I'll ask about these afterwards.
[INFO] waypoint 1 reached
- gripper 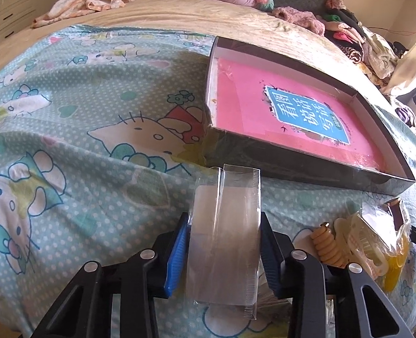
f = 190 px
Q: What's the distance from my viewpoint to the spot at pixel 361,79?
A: Roughly 22.1 in.
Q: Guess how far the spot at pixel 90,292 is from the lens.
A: Roughly 2.0 in.
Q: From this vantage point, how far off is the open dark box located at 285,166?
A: Roughly 5.2 in.
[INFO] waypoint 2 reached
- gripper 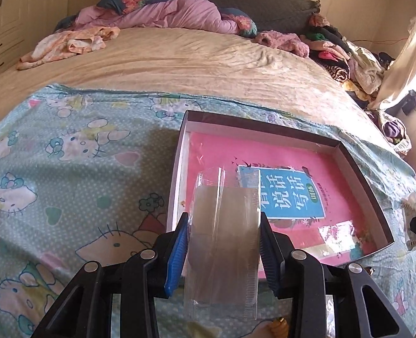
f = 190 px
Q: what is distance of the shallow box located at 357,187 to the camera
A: Roughly 10.4 in.
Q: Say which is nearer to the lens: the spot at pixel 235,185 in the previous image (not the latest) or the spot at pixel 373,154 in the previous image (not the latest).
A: The spot at pixel 235,185 in the previous image (not the latest).
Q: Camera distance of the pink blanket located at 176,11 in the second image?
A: Roughly 38.2 in.
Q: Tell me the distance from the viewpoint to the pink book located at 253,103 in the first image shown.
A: Roughly 8.2 in.
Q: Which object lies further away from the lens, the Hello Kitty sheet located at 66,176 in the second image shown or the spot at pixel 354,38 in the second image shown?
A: The spot at pixel 354,38 in the second image shown.
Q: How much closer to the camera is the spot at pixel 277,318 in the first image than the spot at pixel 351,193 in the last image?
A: 7.0 in.
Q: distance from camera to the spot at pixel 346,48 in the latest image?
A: Roughly 46.0 in.
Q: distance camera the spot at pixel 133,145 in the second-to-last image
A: Roughly 5.5 in.
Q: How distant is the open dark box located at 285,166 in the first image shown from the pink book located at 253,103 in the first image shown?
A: Roughly 4.1 in.
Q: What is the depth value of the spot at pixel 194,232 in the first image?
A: Roughly 4.1 in.
